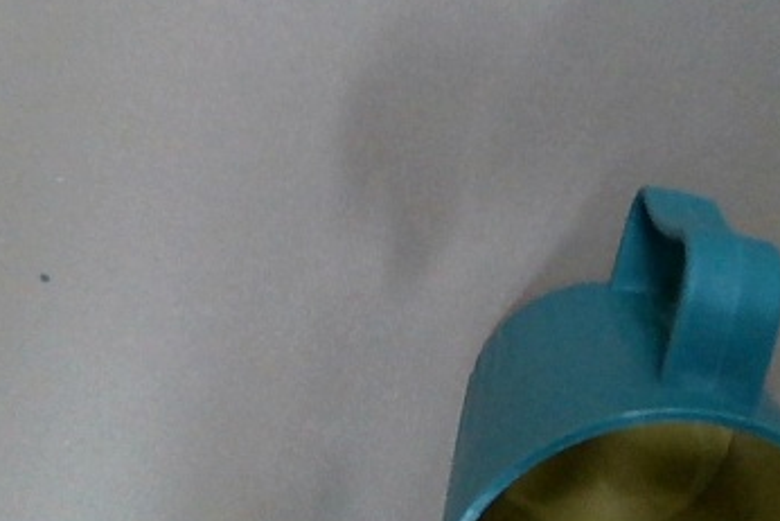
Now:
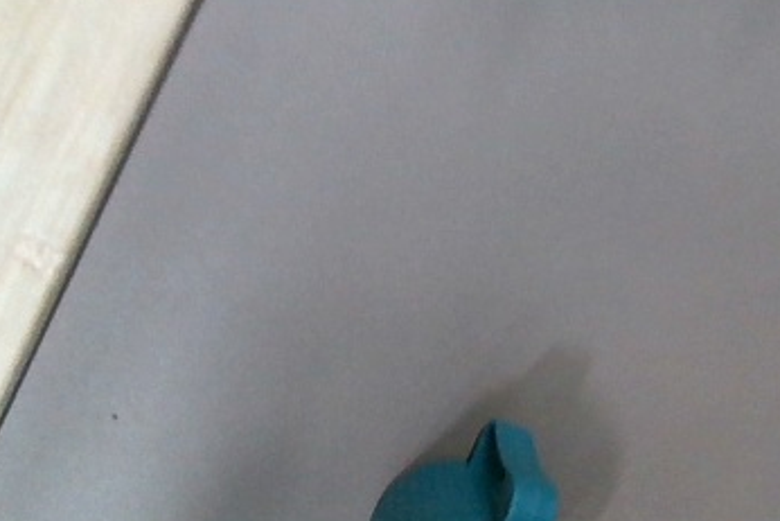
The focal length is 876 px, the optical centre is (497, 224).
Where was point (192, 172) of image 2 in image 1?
out of view
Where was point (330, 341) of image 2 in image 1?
[347, 104]
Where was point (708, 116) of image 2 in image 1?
out of view
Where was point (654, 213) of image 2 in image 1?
out of view
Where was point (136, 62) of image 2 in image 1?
out of view
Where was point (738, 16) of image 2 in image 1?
out of view
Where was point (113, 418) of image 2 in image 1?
[42, 279]
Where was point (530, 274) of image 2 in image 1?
out of view
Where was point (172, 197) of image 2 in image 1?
out of view
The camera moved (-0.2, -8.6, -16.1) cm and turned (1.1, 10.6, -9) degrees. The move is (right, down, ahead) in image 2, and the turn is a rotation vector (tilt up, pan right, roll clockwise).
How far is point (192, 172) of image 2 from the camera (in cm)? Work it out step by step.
In image 1: out of view, so can't triangulate
Depth by eye ≈ 35.4 cm
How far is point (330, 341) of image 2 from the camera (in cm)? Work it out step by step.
In image 1: (347, 104)
Lens distortion: small
With the camera's turn undone = (347, 104) rotated by (-1.1, -10.6, 9) degrees = (195, 80)
Parallax in y = 80 − 341 = -261 px
Pixels from centre = 80 − 224 = -144 px
Depth = (focal length × move down − pixels from centre × move ahead) ÷ parallax = (876 × (-8.6) − (-144) × (-16.1)) ÷ (-261) = (-7533.6 − 2318.4) ÷ (-261) = -9852 ÷ (-261) = 37.7 cm
